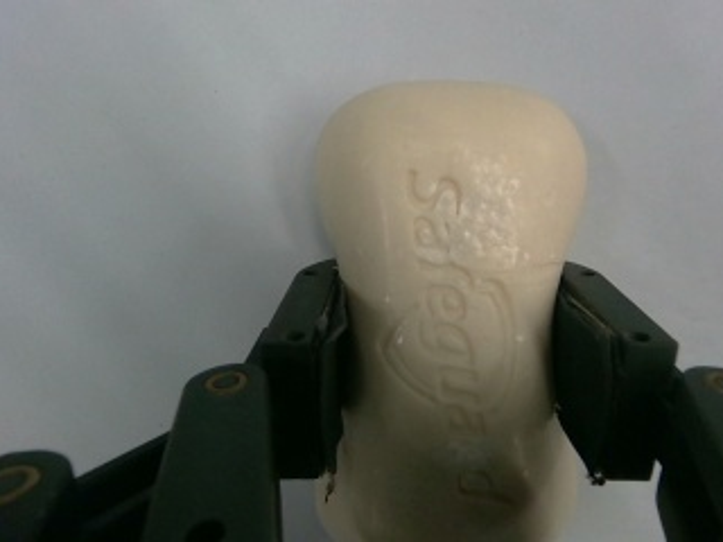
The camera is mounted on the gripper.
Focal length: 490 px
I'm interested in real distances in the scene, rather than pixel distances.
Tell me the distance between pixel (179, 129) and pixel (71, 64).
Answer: 2.8 centimeters or so.
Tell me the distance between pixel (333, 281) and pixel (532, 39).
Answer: 7.7 centimeters or so.
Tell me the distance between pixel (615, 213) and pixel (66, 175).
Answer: 13.1 centimeters or so.
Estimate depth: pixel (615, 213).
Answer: Maybe 11.5 centimeters.
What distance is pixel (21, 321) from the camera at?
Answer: I'd say 12.2 centimeters.
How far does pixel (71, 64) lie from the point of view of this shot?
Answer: Approximately 11.8 centimeters.
